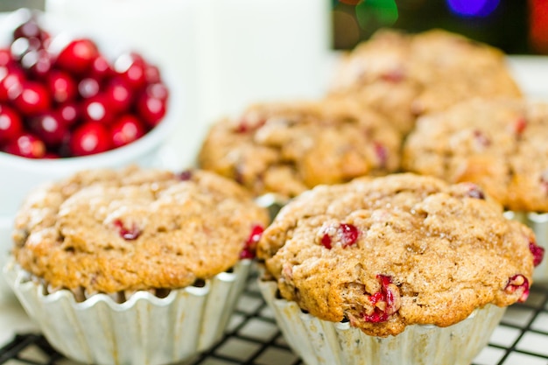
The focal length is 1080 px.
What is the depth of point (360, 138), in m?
0.403
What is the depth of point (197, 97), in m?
0.511
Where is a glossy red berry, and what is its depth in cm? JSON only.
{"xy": [77, 56], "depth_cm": 40.1}
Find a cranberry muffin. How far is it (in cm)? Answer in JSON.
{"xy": [300, 145], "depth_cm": 39.7}
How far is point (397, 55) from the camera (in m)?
0.478
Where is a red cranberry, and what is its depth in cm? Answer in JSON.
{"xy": [383, 301], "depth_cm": 30.7}
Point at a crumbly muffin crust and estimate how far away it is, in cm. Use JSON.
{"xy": [396, 252], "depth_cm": 31.6}
